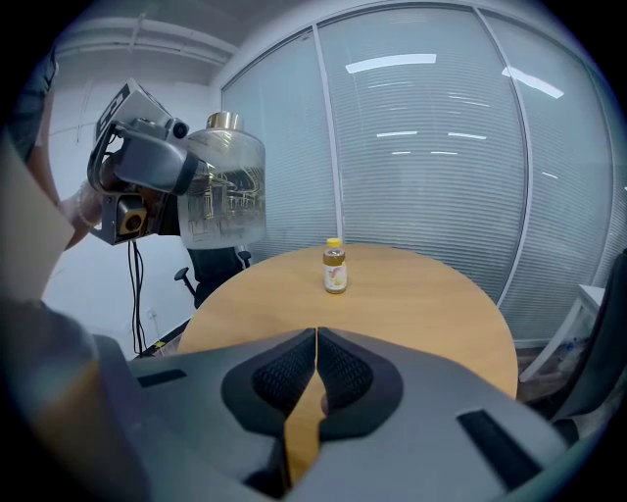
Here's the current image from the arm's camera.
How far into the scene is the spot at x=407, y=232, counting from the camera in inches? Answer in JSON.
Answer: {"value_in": 28.9}
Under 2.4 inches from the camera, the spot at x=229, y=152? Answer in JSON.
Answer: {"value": false}
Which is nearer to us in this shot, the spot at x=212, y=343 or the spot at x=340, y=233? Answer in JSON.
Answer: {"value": "spot at x=212, y=343"}
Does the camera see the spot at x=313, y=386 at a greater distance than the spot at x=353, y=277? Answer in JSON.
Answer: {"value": false}
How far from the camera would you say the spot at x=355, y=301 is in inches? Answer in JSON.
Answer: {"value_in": 16.5}
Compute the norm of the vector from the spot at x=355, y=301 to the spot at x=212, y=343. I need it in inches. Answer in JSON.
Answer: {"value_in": 16.0}
